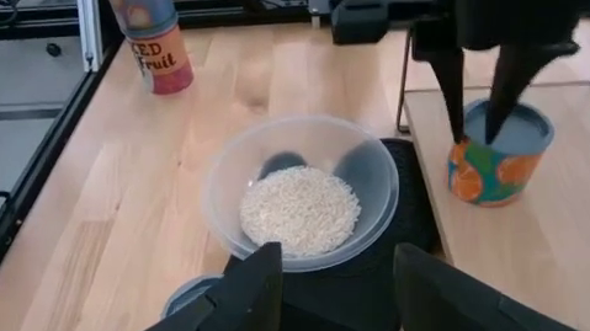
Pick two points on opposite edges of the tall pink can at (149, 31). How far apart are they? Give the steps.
Physical span ≈ 5.9 cm
Opposite edges: (127, 39), (177, 22)
Span in pixels = √((177 - 127)² + (39 - 22)²) = 53 px
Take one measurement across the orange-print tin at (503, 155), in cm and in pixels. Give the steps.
Physical span ≈ 5.3 cm
Opposite edges: (463, 141), (535, 167)
Span in pixels = √((535 - 463)² + (167 - 141)²) = 77 px
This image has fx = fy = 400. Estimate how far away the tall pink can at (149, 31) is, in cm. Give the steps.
Depth = focal length × physical span / span in pixels = 400 × 5.9 / 53 = 44.5 cm
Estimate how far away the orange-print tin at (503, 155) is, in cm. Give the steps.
Depth = focal length × physical span / span in pixels = 400 × 5.3 / 77 = 27.5 cm
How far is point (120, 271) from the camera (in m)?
0.347
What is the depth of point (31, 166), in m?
0.434
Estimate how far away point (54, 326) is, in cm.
31.7
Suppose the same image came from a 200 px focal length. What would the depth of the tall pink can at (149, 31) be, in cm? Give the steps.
Depth = focal length × physical span / span in pixels = 200 × 5.9 / 53 = 22.3 cm
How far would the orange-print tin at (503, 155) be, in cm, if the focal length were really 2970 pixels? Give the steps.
Depth = focal length × physical span / span in pixels = 2970 × 5.3 / 77 = 204.4 cm
